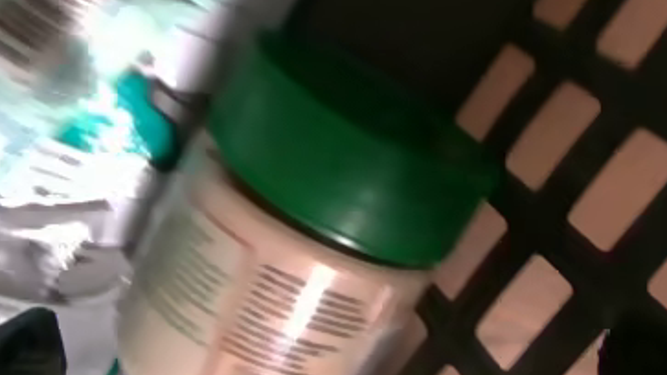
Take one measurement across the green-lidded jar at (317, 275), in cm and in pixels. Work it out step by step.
Physical span ≈ 5.6 cm
Edges: (181, 190), (399, 326)
Span in the image = sqrt((399 - 181)^2 + (326 - 190)^2) = 257 px
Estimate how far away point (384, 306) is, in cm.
12.6
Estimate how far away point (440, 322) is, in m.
0.153
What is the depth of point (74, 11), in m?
0.119
